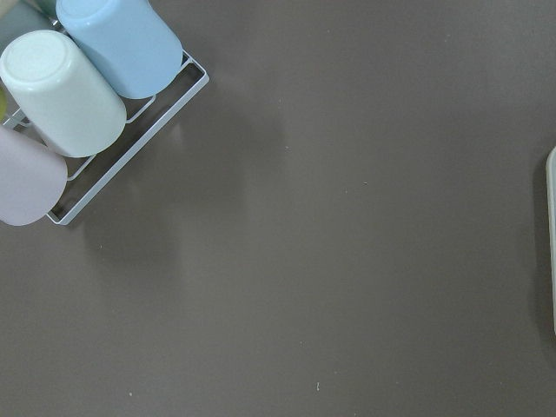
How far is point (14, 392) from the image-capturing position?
414 mm

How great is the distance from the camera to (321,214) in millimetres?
417

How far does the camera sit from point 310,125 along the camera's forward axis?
1.415ft

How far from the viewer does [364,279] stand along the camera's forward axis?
40.4 cm

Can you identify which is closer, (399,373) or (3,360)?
(399,373)

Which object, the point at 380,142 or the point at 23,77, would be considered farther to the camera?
the point at 380,142

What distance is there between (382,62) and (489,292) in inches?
10.24

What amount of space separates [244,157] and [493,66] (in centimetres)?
28.0

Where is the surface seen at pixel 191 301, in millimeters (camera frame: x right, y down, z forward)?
(-89, 92, 414)

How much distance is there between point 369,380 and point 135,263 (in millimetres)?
264

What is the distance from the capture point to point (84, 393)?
1.340 ft

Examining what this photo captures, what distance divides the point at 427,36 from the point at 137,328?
1.430 ft

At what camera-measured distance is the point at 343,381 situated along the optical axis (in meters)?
0.392

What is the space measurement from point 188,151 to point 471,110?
302 millimetres

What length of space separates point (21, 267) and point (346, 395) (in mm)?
364

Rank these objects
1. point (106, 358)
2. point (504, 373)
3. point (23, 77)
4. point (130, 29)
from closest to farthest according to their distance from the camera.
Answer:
point (23, 77) → point (130, 29) → point (504, 373) → point (106, 358)

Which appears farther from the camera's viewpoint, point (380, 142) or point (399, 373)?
point (380, 142)

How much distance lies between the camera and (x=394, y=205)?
0.413m

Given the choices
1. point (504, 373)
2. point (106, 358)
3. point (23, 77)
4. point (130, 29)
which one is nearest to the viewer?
point (23, 77)

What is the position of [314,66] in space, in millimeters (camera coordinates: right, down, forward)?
(39, -158, 441)

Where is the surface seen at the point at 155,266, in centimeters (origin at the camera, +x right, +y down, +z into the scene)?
(-12.9, 5.8, 42.2)

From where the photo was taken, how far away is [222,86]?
445 millimetres

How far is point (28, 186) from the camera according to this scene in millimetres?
326
